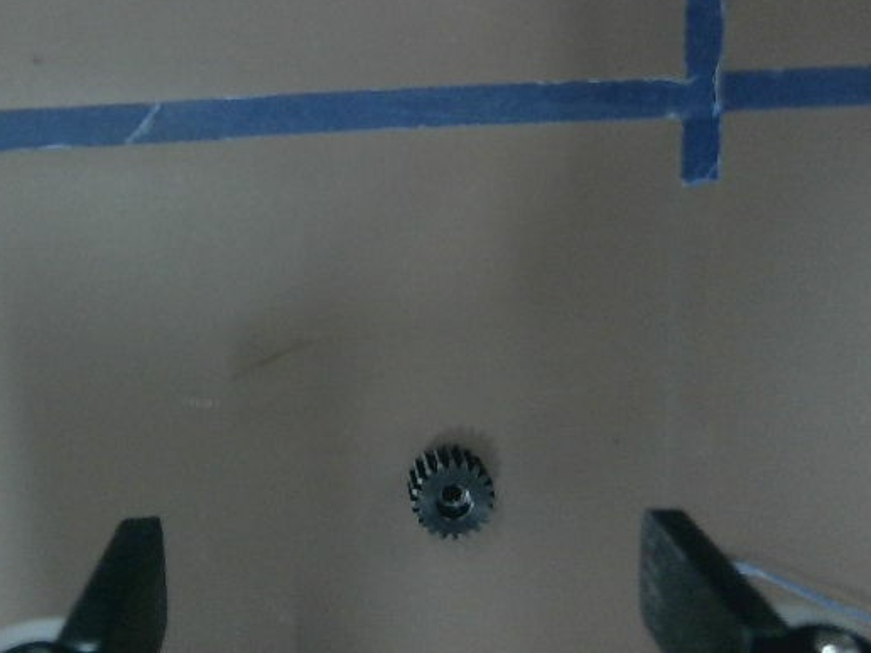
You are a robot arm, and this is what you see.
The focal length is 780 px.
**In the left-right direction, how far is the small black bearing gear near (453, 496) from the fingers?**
Right by 1.8 centimetres

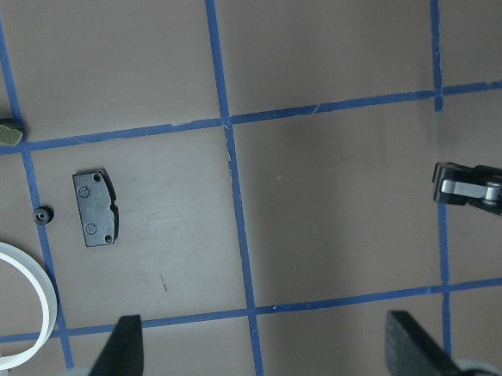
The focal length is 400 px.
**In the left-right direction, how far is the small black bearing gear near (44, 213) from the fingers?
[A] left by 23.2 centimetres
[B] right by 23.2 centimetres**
[A] left by 23.2 centimetres

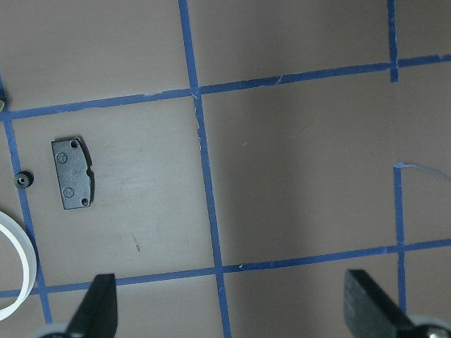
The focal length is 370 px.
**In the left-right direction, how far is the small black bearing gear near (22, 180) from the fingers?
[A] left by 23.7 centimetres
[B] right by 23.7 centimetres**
[A] left by 23.7 centimetres

